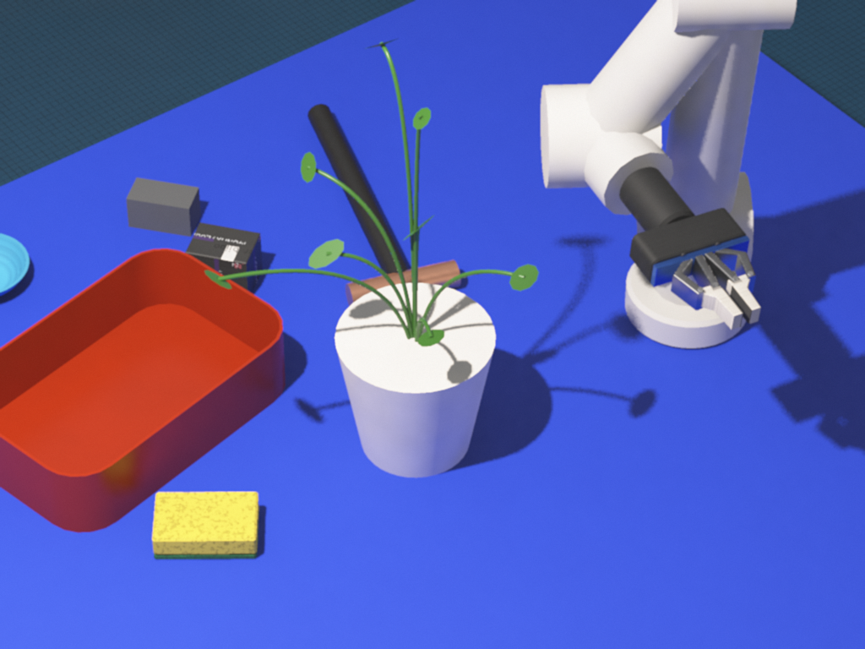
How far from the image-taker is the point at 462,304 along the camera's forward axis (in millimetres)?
2622

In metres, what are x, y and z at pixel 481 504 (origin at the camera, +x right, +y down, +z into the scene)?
(0.044, 0.164, 2.618)

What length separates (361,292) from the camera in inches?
109.89

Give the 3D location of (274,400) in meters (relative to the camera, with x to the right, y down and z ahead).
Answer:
(-0.149, 0.071, 2.712)

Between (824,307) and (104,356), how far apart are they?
0.699 metres

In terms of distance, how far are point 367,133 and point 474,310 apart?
1.460 feet

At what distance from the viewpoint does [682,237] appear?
2466 mm

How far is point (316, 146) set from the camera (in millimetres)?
2990

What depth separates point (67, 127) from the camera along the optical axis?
4.032 metres

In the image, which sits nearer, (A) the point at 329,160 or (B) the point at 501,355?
(B) the point at 501,355

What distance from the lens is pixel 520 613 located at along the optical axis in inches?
99.31

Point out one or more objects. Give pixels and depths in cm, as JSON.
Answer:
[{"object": "hammer", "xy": [360, 186], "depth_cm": 290.4}, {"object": "sponge", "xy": [205, 526], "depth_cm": 256.1}]

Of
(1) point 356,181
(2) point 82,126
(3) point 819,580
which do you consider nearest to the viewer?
(3) point 819,580

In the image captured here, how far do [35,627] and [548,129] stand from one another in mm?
624

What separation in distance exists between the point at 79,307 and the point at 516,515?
0.465 metres

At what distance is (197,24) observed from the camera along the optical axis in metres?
4.206

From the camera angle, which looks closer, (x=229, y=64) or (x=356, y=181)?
(x=356, y=181)

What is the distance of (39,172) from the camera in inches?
116.46
